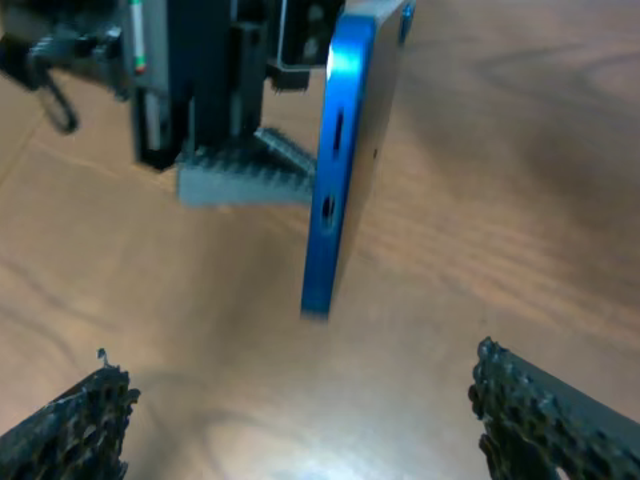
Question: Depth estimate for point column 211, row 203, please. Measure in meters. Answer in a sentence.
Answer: Along the camera's viewing axis, point column 211, row 203 is 0.188 m out.

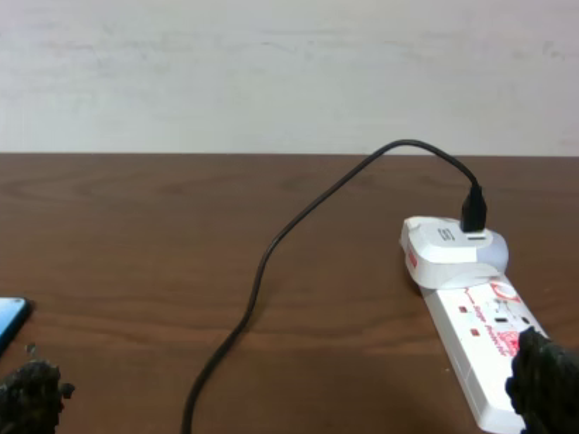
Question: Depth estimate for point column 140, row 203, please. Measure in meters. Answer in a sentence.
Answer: Along the camera's viewing axis, point column 140, row 203 is 0.493 m out.

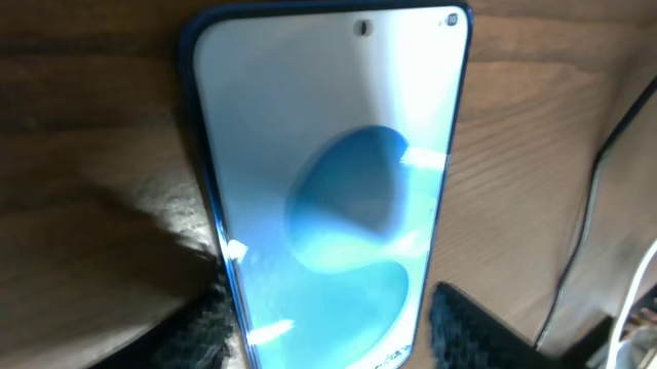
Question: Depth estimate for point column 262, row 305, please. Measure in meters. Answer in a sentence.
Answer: Along the camera's viewing axis, point column 262, row 305 is 0.091 m out.

